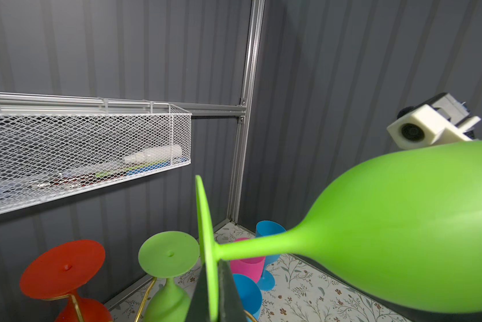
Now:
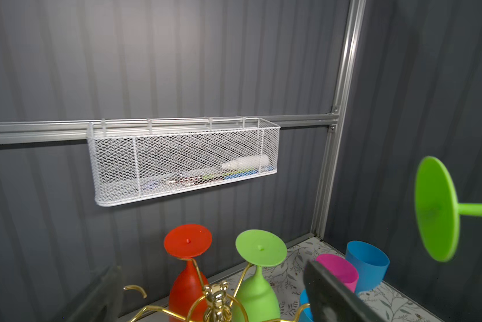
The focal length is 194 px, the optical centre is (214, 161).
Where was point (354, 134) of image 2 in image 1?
[258, 126]
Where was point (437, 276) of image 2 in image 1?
hidden
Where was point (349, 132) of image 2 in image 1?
[255, 124]
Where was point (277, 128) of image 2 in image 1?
[188, 115]
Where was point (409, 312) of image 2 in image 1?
[300, 271]
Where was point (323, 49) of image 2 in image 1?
[232, 42]
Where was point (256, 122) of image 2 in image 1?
[167, 108]
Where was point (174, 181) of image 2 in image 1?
[48, 184]
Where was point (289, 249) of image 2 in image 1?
hidden
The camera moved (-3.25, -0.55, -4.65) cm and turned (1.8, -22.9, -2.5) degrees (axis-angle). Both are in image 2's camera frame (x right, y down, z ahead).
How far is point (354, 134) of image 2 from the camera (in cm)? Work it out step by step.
In image 1: (258, 126)
Lens distortion: small
With the camera's turn undone = (258, 126) rotated by (-1.8, 22.9, 2.5) degrees = (355, 130)
Shift in y = 130 − 134 = -4 px, too small to triangulate
Depth ≈ 68.5 cm
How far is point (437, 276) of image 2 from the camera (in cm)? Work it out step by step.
In image 1: hidden, so can't triangulate
Depth ≈ 53.9 cm
